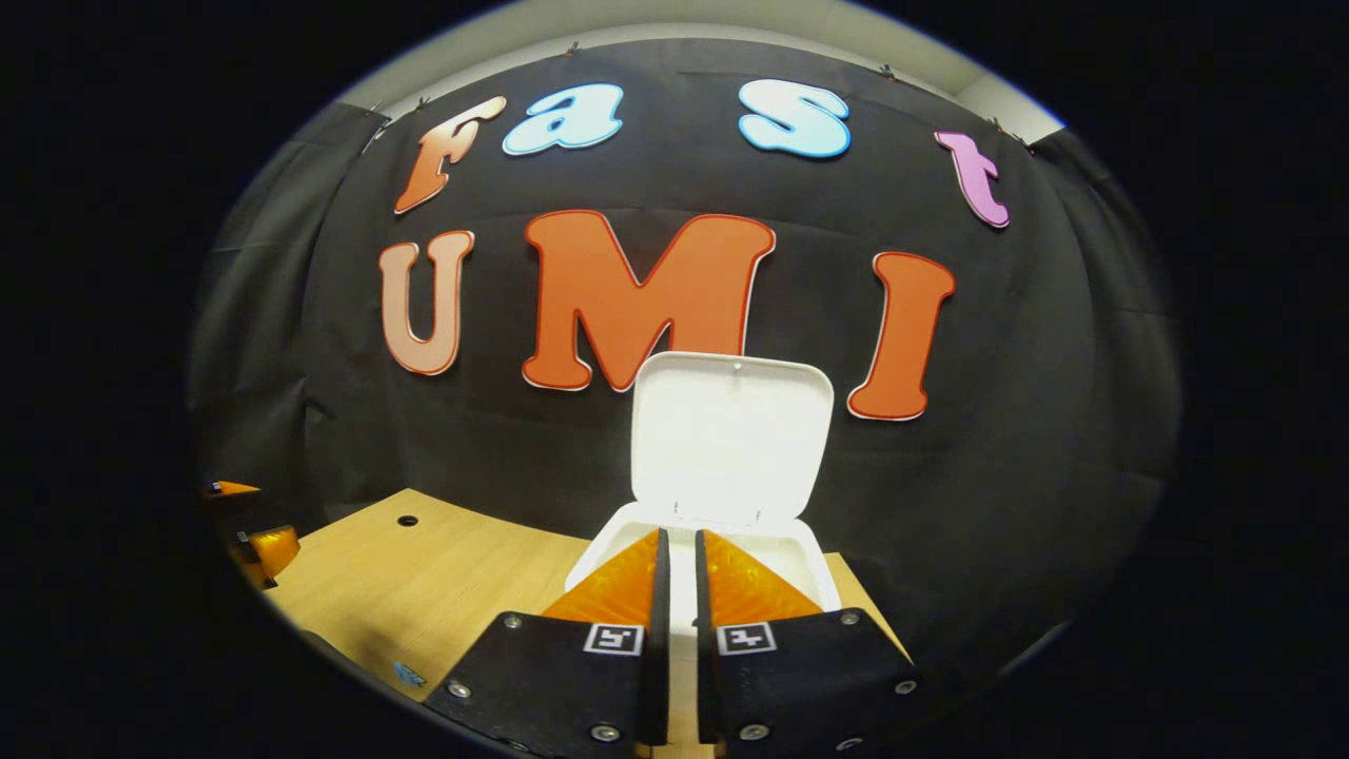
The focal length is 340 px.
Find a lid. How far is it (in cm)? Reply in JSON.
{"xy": [732, 412], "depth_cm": 27.9}
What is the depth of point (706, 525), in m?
0.298
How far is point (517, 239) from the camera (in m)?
0.406
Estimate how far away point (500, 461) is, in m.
0.547
